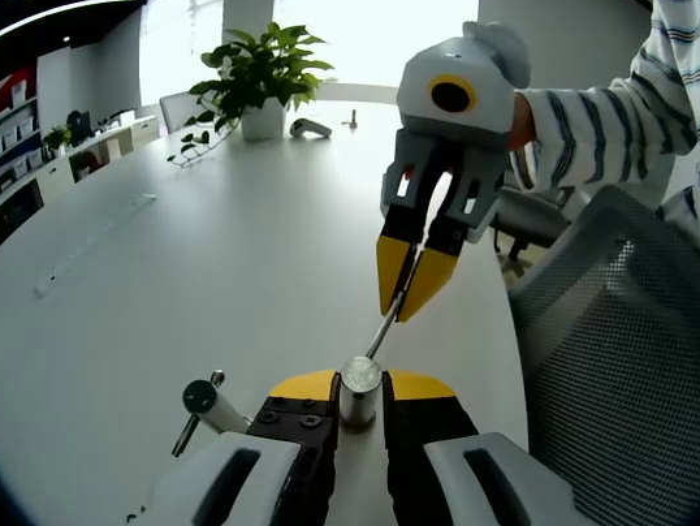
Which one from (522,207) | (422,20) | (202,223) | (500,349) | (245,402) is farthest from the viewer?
(422,20)

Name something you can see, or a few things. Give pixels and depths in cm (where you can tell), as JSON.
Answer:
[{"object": "mesh chair", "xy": [623, 375]}, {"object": "potted plant", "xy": [262, 76], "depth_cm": 58.8}]

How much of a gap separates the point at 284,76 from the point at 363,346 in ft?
2.397

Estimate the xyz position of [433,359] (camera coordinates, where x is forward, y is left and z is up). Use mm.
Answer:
(200, -65, -76)

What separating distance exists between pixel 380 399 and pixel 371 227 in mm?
225

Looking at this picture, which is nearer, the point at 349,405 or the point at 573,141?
the point at 349,405

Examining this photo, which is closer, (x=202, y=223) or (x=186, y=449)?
(x=186, y=449)

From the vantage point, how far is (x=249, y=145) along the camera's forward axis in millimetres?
677

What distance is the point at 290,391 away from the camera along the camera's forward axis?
9.3 cm

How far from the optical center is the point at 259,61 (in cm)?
57.5

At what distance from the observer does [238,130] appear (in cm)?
84.6

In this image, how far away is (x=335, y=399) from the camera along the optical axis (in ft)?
0.298

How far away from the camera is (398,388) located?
0.093 metres

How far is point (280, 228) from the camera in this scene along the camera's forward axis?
0.339m

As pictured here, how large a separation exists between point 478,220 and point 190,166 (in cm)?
64.3

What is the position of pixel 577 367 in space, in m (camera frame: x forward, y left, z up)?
(0.157, -0.185, -0.089)

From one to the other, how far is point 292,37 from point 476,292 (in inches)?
29.59

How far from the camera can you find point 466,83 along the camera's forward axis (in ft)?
0.384
